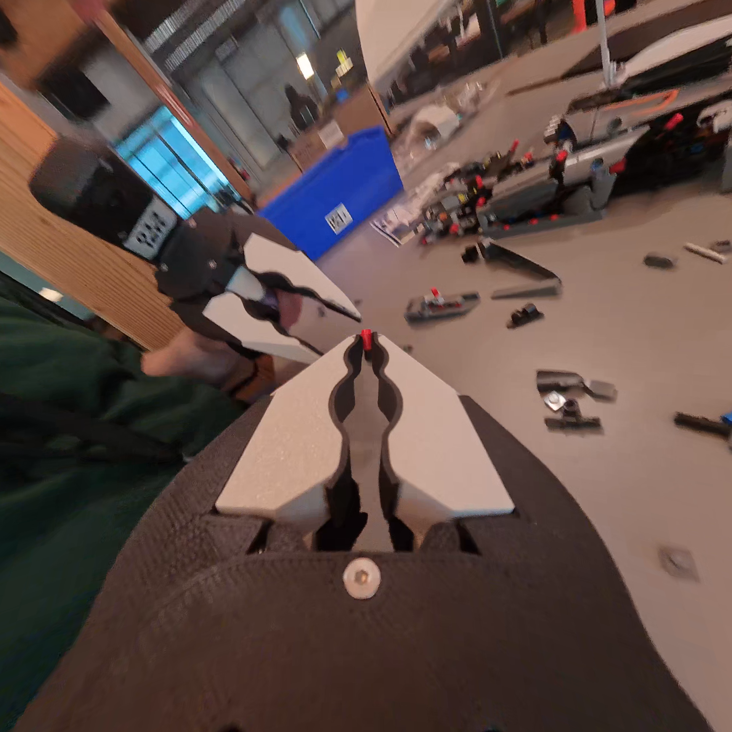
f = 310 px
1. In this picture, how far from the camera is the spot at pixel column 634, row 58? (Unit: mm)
377 mm
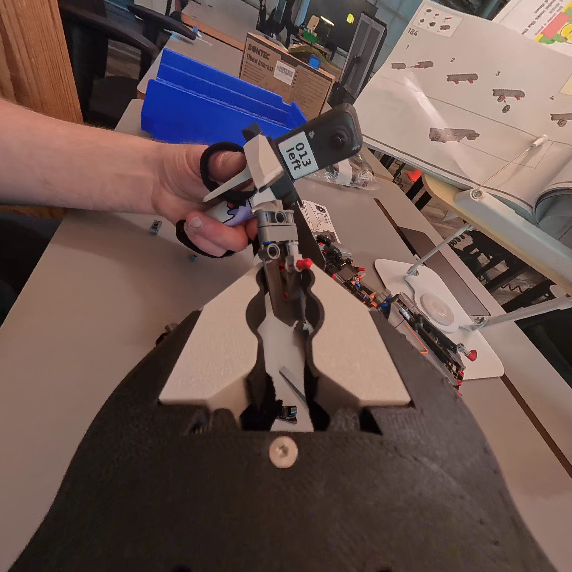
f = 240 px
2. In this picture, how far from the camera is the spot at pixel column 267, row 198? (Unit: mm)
222 mm
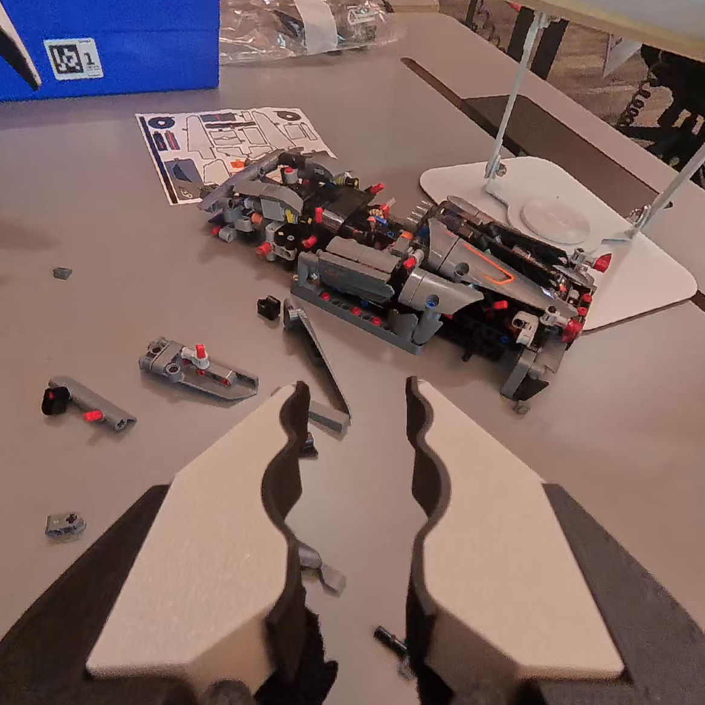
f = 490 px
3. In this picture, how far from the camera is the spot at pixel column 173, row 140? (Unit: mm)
479 mm
